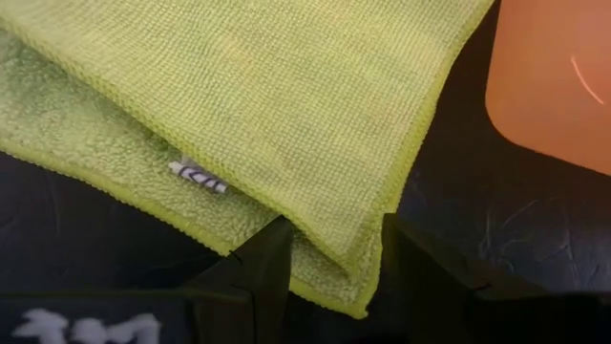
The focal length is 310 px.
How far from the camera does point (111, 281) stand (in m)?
0.105

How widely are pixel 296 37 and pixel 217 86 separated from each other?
0.124 ft

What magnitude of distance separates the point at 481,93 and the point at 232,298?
0.142 metres

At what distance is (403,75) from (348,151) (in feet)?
0.135

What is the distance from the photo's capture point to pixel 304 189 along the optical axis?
114 mm

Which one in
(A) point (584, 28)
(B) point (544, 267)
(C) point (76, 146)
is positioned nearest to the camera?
(A) point (584, 28)

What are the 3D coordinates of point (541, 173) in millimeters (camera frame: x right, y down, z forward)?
(106, 0, 138)

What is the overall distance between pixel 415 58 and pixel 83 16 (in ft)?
0.423

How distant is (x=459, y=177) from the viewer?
13.2 cm

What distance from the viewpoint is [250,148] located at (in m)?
0.112

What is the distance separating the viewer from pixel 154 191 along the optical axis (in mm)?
109

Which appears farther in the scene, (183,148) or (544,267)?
(544,267)

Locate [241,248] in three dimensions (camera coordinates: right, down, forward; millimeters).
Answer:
(-16, 19, 76)

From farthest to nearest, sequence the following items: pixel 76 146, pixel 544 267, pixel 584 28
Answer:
pixel 544 267
pixel 76 146
pixel 584 28

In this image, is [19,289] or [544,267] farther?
[544,267]

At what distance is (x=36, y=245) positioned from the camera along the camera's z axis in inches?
4.08

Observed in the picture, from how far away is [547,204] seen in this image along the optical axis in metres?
0.136

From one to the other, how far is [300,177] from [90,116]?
3.13 inches

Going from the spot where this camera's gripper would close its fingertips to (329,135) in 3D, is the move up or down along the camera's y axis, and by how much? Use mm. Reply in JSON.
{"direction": "up", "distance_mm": 33}

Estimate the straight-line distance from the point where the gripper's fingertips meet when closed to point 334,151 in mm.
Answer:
28

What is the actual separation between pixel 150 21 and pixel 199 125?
0.045 meters

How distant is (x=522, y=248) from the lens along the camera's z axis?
13.0 centimetres

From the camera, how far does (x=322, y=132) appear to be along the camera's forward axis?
119 millimetres

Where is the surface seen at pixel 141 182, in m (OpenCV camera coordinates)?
(-0.058, 0.003, 0.109)

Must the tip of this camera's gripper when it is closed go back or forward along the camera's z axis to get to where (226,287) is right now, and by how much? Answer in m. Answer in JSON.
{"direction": "back", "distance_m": 0.051}

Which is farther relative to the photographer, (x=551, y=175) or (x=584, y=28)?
(x=551, y=175)

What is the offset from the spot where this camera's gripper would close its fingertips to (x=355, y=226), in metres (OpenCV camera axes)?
(0.008, 0.001, 0.006)
